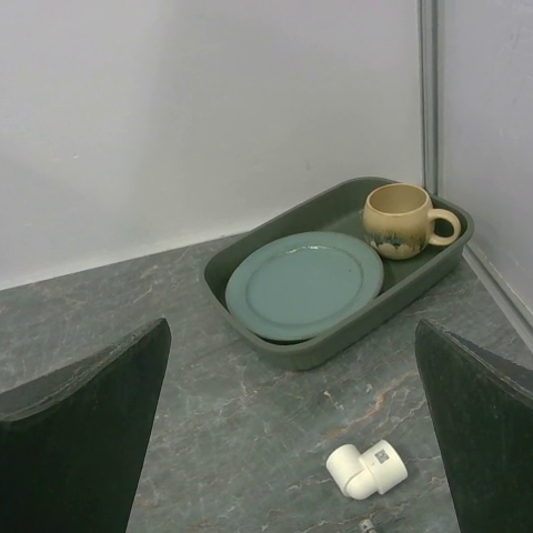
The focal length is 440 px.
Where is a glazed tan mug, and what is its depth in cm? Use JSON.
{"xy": [401, 215], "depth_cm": 57.3}
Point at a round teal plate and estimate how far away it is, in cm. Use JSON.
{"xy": [304, 282], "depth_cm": 60.9}
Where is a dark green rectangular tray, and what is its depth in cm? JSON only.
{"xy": [334, 210], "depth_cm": 73.0}
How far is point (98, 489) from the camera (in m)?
0.096
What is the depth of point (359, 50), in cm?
66.4
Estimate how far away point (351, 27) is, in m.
0.643
